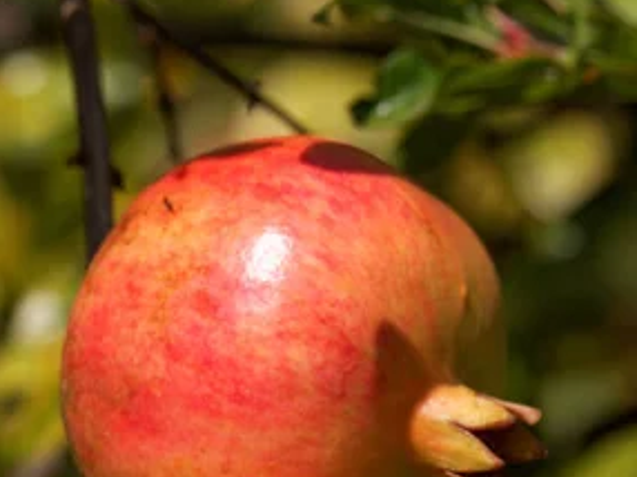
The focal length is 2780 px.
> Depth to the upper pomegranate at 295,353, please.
roughly 18.9 in
